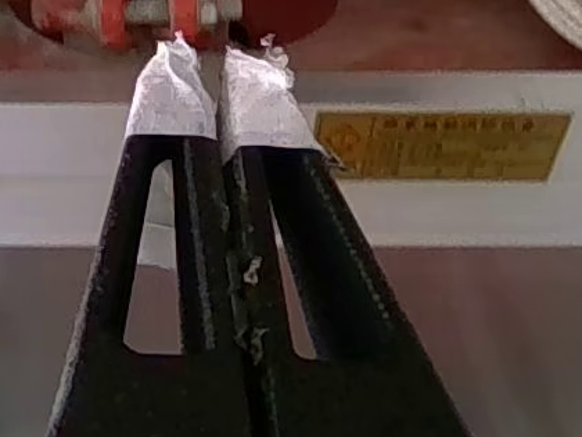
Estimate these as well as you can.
<question>From this vantage point, how far off is the brass label at <445, 144>? I need it in meters. Format: JSON</question>
<answer>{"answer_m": 0.334}</answer>
<question>From this vantage point, how far off is the pale recessed panel at <494, 389>? I need it in meters. Format: JSON</question>
<answer>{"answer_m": 0.461}</answer>
<question>From this vantage point, how far off is the spot at <456, 304>? I need it in meters. Format: JSON</question>
<answer>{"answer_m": 0.406}</answer>
<question>From this vantage point, how far off is the spot at <559, 156>? I need it in meters. Format: JSON</question>
<answer>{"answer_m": 0.344}</answer>
<question>From this vantage point, how far off is the spot at <510, 11>? I need it in meters. Format: JSON</question>
<answer>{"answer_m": 0.380}</answer>
<question>From this vantage point, how far off is the spot at <464, 83>? I need it in meters. Format: JSON</question>
<answer>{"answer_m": 0.331}</answer>
